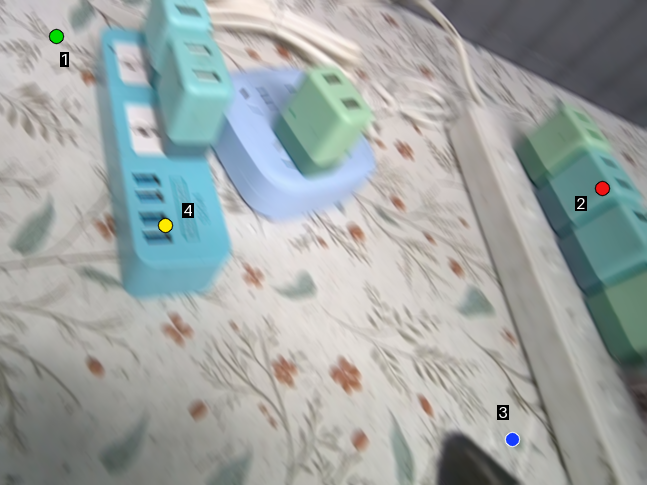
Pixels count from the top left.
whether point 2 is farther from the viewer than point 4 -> Yes
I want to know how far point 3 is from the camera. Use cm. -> 29.8
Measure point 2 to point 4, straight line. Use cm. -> 28.8
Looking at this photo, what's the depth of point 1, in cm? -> 26.5
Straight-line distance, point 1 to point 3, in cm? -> 36.0
